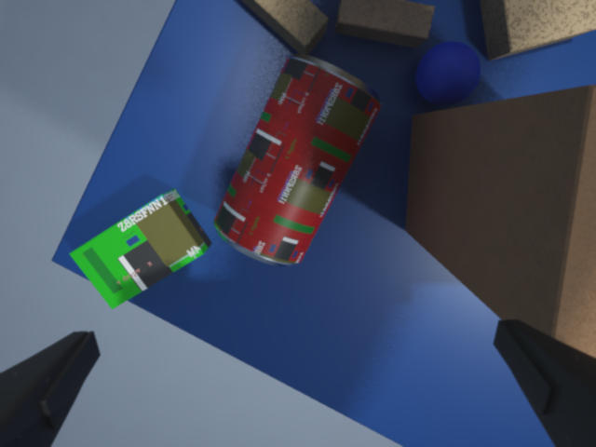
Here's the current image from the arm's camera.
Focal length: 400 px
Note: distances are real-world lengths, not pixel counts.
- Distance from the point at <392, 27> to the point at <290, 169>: 11cm
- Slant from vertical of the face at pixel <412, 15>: 90 degrees
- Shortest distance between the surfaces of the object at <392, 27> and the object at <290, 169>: 3cm
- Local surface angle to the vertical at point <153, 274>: 90 degrees
